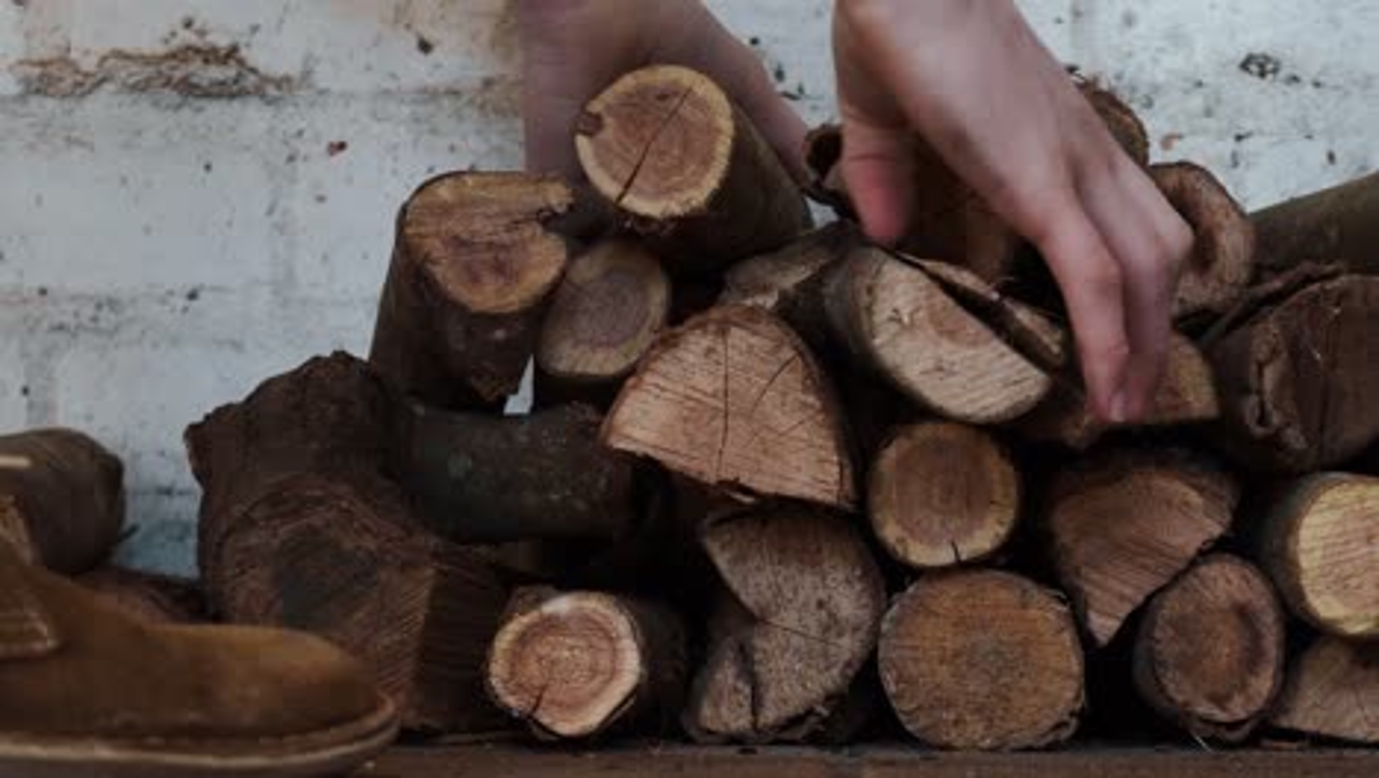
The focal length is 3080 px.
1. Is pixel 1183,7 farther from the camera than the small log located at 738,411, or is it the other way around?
pixel 1183,7
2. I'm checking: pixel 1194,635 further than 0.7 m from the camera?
yes
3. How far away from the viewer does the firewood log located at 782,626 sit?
1.22 m
